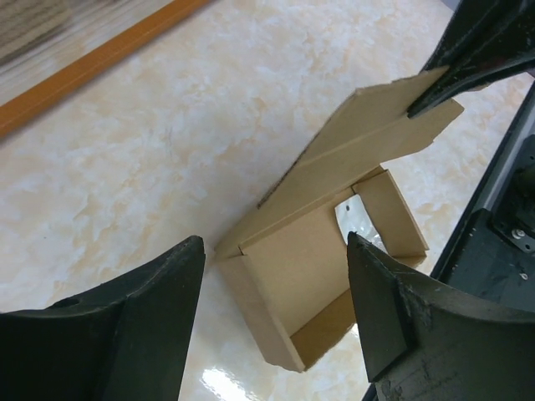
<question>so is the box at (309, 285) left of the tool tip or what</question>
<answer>Nope.</answer>
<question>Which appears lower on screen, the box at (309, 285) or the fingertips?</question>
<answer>The box at (309, 285).</answer>
